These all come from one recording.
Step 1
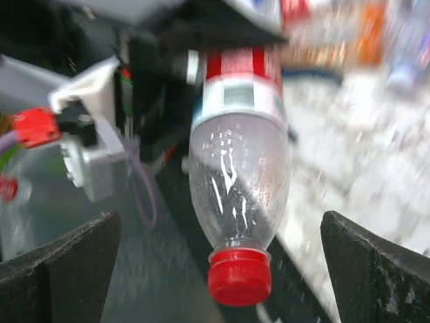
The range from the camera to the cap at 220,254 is 0.18 m.
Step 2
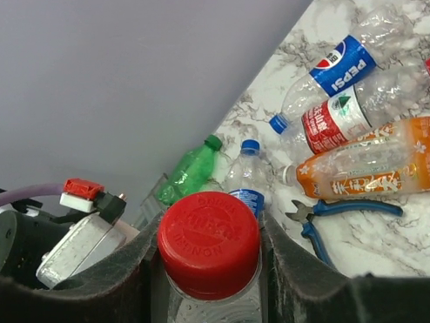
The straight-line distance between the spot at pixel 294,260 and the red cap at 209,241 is 0.03 m.
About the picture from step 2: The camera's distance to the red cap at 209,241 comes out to 0.11 m.
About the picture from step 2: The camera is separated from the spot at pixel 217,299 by 0.11 m.
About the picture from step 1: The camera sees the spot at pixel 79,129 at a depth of 0.19 m.
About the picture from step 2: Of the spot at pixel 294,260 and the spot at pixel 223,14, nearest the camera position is the spot at pixel 294,260.
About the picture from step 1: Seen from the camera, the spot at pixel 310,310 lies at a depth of 0.44 m.
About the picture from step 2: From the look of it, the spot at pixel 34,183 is 0.64 m from the camera.
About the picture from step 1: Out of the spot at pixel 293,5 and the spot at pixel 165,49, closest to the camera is the spot at pixel 165,49.
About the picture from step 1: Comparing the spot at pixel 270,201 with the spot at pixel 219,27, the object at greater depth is the spot at pixel 219,27.
